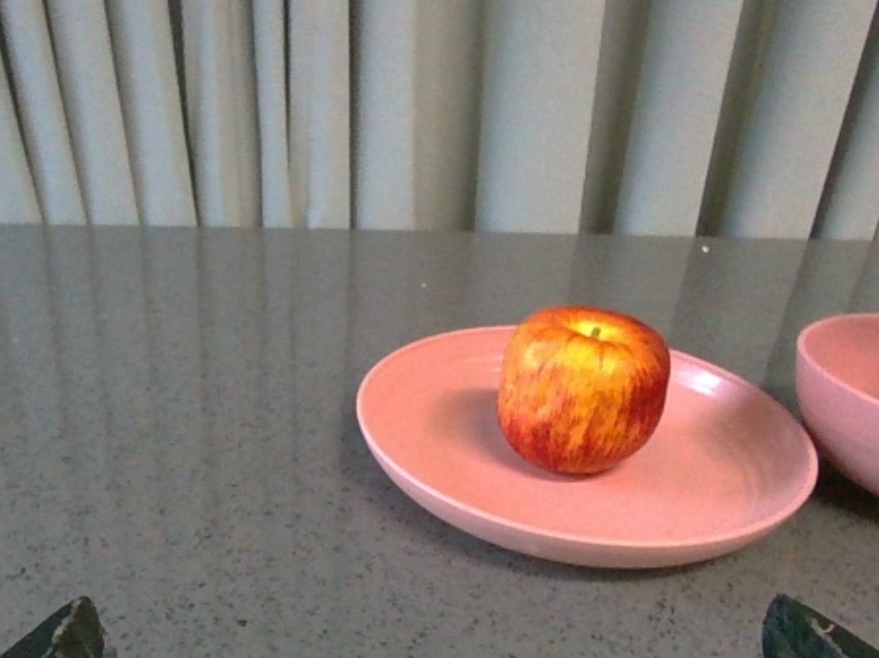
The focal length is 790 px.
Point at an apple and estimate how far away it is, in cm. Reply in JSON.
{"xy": [582, 387], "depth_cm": 30.6}
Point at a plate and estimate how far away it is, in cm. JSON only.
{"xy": [724, 471], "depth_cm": 34.7}
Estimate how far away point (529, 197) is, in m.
0.698
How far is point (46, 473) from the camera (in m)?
0.347
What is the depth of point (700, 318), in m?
0.540
